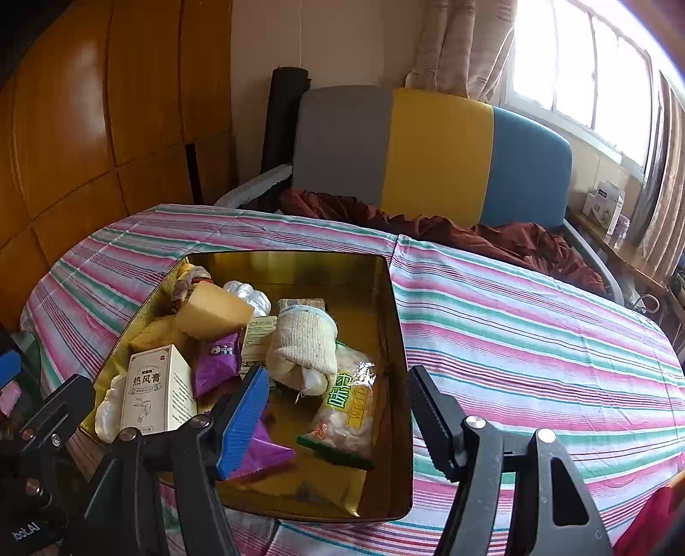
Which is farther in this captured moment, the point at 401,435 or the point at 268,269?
the point at 268,269

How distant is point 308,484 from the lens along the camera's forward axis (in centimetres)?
16.5

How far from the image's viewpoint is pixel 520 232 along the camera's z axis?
519 mm

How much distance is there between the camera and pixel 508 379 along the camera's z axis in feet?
0.78

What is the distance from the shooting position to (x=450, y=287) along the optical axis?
1.158 feet

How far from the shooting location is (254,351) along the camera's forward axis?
8.76 inches

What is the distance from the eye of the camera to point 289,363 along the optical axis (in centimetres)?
18.8

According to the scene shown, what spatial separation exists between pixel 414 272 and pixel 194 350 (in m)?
0.32

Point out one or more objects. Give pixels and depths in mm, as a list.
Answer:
- striped desk (535, 342): 280 mm
- gold tin (397, 343): 223 mm

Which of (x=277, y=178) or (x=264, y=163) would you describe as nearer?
(x=277, y=178)

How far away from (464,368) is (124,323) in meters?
0.45

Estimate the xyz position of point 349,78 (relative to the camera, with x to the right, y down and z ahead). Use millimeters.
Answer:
(60, -989, 874)

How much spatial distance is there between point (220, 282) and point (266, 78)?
125.8 centimetres

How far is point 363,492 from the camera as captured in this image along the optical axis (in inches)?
6.32

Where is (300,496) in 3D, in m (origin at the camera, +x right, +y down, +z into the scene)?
(-0.027, 0.150, 0.156)

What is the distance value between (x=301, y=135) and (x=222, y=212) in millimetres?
572

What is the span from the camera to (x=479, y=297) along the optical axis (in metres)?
0.34

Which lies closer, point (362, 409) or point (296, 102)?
point (362, 409)
